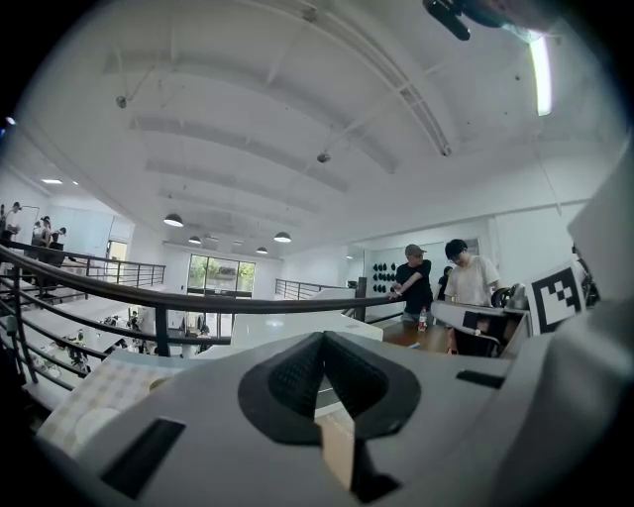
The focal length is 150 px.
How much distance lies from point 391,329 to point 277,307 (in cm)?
108.7

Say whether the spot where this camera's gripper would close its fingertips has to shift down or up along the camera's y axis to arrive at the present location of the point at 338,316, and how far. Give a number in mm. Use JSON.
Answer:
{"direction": "down", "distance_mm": 200}

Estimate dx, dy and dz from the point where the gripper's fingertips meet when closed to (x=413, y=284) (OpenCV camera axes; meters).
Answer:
(1.102, 0.294, 1.455)

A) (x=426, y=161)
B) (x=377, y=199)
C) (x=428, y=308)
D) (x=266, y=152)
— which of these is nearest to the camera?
(x=428, y=308)

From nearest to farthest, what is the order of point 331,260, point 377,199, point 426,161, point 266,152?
point 426,161 < point 266,152 < point 377,199 < point 331,260

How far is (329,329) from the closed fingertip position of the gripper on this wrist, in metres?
0.349

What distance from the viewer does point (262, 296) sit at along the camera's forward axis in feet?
19.662

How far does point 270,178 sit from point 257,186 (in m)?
0.590

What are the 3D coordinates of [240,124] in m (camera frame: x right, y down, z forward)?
(-1.378, -2.308, 1.949)

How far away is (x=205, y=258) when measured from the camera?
5.369m

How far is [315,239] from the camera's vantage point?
16.156 ft

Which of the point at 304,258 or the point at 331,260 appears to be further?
the point at 304,258

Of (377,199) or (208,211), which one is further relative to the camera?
(208,211)

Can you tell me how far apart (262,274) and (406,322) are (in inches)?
226.30

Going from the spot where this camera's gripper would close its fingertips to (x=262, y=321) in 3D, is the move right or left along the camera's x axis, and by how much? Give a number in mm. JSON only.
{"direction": "left", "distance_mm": 188}

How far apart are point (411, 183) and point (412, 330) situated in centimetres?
262.6

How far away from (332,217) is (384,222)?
1817mm

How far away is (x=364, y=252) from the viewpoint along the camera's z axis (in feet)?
16.845

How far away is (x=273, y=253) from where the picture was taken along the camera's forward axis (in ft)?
20.762

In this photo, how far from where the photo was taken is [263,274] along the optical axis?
6.117 meters

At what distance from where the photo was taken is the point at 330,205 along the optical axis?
14.805 ft

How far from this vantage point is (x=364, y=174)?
10.415ft

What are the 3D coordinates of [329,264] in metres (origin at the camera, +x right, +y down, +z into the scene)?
(0.323, 0.297, 4.474)

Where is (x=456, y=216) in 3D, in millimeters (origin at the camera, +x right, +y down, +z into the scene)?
(2020, -571, 1704)

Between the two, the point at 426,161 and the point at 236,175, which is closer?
the point at 426,161

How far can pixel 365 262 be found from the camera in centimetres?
507.7

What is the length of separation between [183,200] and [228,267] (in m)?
3.075
